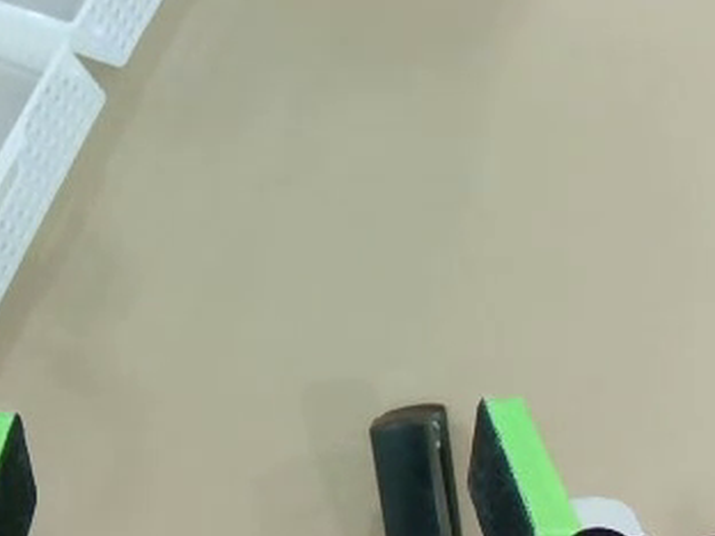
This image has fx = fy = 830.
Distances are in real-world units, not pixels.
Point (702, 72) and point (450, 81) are 149 mm apart.
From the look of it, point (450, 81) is 475 mm from the camera.
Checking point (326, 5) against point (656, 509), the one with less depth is point (656, 509).
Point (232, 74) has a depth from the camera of 508 mm.
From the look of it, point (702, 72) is 443 mm from the camera.
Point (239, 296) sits 470 mm from the camera.
